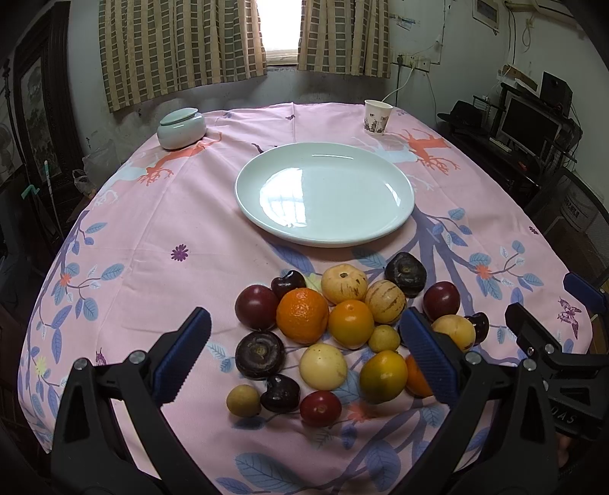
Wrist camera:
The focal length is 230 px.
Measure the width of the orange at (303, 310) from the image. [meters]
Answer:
0.044 meters
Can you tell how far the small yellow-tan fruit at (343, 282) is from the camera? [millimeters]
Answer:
203 millimeters
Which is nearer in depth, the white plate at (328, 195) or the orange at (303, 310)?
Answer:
the orange
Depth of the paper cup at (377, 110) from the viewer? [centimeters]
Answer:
47.9 centimeters
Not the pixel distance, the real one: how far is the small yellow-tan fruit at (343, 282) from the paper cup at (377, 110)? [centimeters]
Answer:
46.7 centimeters
